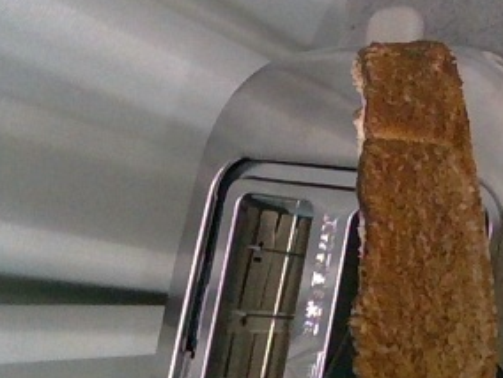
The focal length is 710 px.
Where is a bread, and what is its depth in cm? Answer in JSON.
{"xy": [424, 315], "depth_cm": 7.8}
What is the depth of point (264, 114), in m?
0.27
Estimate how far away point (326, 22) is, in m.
0.53
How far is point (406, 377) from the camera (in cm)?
7.5
